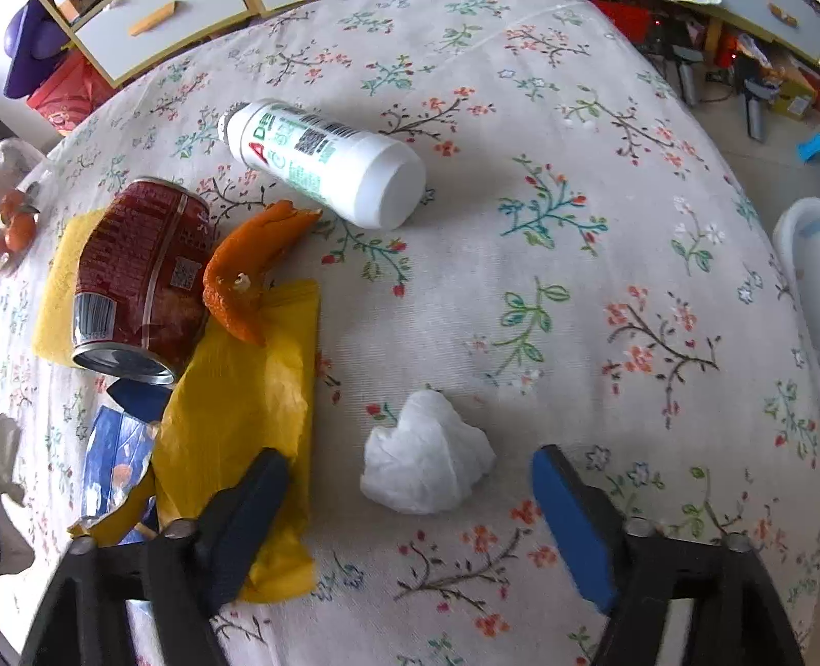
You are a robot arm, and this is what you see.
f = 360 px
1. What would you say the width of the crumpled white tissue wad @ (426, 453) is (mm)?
33 mm wide.
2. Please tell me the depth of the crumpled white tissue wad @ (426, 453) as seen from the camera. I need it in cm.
Roughly 10.2 cm.
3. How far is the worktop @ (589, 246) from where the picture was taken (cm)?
I'd say 11.6 cm.
